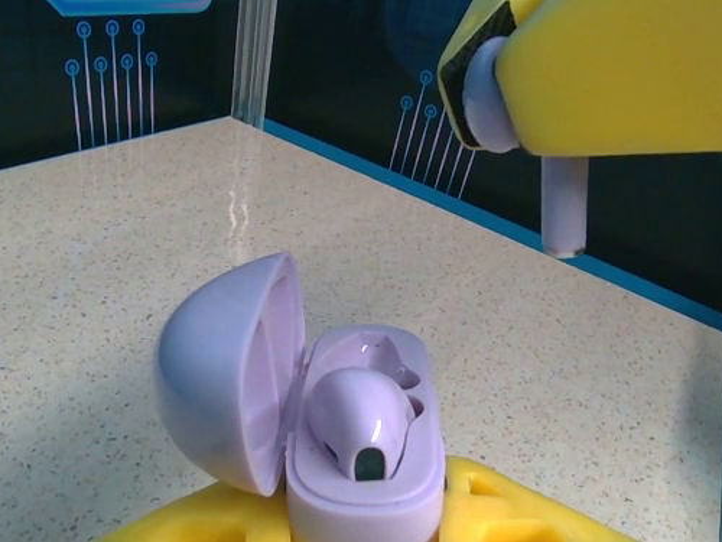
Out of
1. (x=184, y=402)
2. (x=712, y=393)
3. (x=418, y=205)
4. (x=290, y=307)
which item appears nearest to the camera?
(x=184, y=402)

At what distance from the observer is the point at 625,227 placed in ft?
2.19

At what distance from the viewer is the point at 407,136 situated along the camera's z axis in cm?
78.0

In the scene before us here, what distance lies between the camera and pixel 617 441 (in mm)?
418

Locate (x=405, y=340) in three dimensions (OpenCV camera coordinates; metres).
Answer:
(0.007, 0.011, 0.089)

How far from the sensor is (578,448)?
1.325ft

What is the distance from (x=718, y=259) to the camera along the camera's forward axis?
627mm

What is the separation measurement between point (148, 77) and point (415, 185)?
1.235 feet

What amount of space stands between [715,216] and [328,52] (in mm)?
530

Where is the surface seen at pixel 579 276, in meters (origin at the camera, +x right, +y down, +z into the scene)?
(0.245, 0.007, 0.629)

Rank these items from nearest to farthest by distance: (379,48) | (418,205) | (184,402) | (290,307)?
(184,402) < (290,307) < (418,205) < (379,48)

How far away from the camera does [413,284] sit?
0.55 metres

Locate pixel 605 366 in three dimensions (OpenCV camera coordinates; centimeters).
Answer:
(21.8, 8.5, 49.7)

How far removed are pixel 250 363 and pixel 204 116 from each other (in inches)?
32.72

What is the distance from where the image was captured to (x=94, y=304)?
43.4 cm

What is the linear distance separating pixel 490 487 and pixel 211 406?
0.04 metres

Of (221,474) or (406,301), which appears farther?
(406,301)

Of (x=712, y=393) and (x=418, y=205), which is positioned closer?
(x=712, y=393)

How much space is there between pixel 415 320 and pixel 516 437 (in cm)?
13.9

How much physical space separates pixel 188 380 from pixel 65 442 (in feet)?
1.04

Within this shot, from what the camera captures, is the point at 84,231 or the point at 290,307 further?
the point at 84,231

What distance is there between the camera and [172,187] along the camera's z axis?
2.035 ft

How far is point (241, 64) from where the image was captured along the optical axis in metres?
0.84
